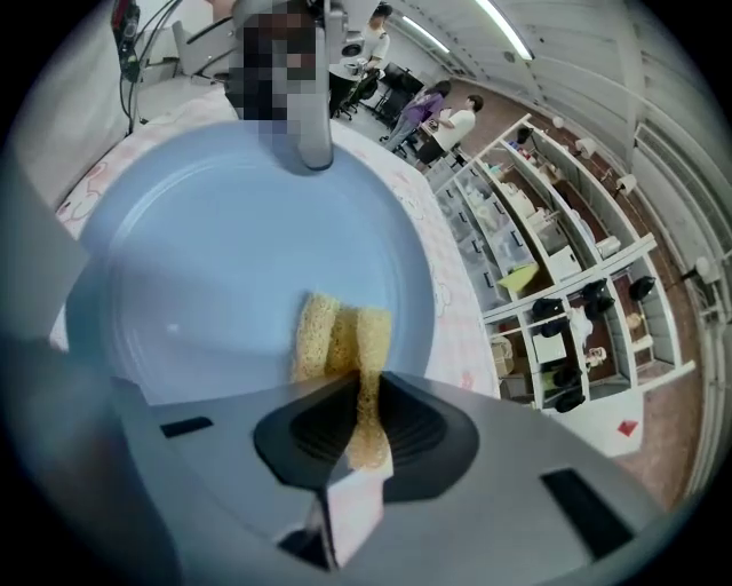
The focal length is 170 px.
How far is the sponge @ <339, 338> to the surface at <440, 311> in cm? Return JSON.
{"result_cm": 16.3}
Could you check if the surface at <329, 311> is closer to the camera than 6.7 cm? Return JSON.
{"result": false}
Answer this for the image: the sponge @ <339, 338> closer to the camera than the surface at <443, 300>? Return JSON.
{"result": true}
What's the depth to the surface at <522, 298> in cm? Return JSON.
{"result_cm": 135.1}
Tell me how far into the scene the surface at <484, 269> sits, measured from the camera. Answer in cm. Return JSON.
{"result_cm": 154.5}
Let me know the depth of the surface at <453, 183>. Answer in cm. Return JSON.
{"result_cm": 203.4}
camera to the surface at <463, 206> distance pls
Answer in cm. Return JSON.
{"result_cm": 189.7}
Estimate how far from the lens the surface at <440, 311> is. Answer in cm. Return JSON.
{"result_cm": 22.8}
